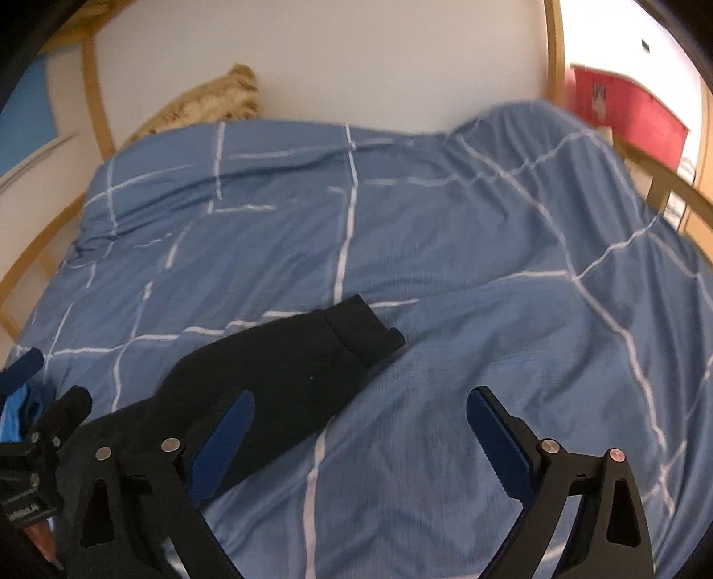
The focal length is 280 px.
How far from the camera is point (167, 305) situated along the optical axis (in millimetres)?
314

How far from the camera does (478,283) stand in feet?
0.978

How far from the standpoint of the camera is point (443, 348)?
252 millimetres

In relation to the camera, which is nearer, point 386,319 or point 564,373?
point 564,373

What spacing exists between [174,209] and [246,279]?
0.399 meters

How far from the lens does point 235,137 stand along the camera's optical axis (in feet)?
1.738

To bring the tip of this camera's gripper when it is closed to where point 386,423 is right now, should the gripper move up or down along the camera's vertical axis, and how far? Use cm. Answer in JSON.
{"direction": "down", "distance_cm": 6.0}

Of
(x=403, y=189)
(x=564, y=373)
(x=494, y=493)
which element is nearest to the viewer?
(x=494, y=493)

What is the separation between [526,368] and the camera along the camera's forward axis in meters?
0.220

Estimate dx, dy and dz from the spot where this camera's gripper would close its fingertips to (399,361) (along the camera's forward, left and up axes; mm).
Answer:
(122, -35, -15)

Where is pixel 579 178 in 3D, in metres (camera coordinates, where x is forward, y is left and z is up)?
(0.368, -0.432, 0.252)

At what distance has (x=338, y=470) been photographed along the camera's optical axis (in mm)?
189

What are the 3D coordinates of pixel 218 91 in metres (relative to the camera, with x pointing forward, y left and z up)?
(0.460, 0.357, 0.542)

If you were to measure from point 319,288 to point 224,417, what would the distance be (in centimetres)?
24.1

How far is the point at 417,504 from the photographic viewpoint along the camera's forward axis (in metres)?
0.161

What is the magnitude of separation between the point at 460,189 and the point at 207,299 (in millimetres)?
444

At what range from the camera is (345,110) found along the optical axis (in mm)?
745

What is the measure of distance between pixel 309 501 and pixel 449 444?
0.392 ft

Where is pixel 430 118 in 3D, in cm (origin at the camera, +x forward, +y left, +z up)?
(75.4, -23.7, 63.9)

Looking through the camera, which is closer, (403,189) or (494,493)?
(494,493)

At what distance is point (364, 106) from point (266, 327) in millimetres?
832

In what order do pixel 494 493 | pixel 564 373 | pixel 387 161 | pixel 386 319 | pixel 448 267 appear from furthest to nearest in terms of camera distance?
pixel 387 161
pixel 448 267
pixel 386 319
pixel 564 373
pixel 494 493

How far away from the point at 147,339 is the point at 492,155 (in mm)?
770

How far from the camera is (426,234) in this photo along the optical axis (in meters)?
0.361

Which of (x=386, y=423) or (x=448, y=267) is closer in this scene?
(x=386, y=423)

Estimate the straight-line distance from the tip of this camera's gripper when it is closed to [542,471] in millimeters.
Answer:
90

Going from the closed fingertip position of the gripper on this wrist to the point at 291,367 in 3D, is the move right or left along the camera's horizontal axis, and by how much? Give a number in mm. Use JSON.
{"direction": "left", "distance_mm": 65}
